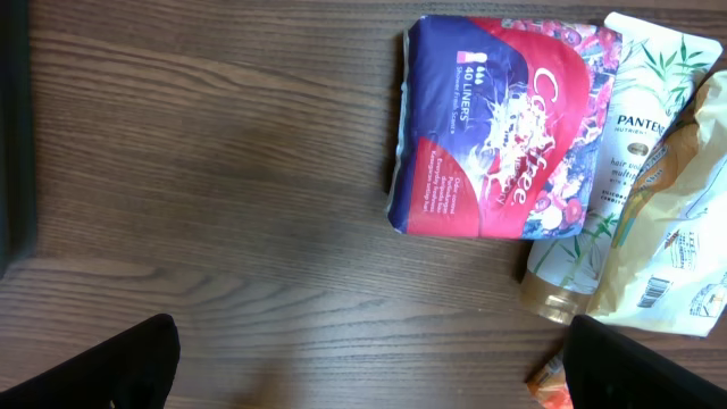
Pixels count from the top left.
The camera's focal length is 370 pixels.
Question: Left/right offset of the packet at (x=508, y=83) with respect to the end effector in cm? No need to be exact. Say it as you would aloud.
Answer: eight centimetres to the right

Question: What is the forward (approach-axis) distance from the jaw tips to the packet at (x=508, y=83) in cm? No need to be exact. Say it as you would aloud.
Answer: fifteen centimetres

Question: In the robot's wrist image, does the tool tip move up or down to aim at the packet at (x=508, y=83)?
Answer: up

